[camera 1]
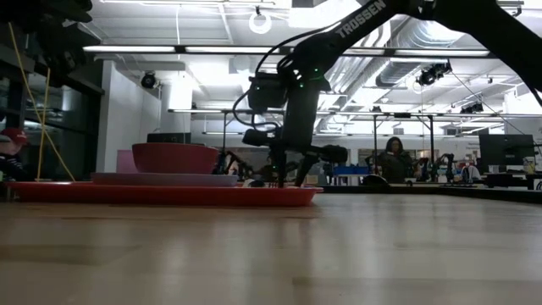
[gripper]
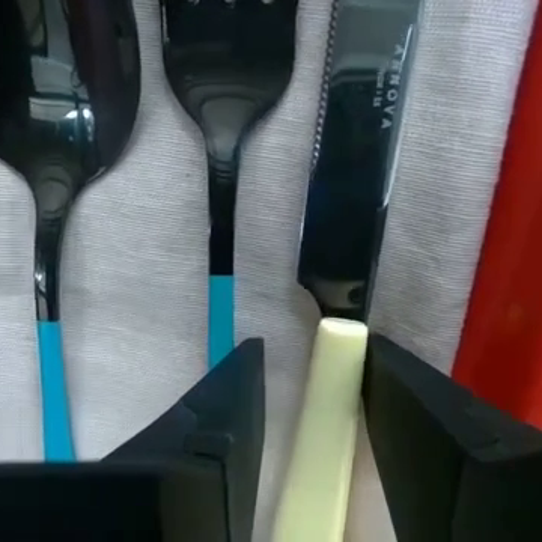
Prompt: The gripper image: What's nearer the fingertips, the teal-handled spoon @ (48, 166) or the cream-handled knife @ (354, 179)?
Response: the cream-handled knife

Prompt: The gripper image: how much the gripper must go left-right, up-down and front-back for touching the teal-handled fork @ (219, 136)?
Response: 2.0 centimetres left, 4.7 centimetres up and 0.2 centimetres forward

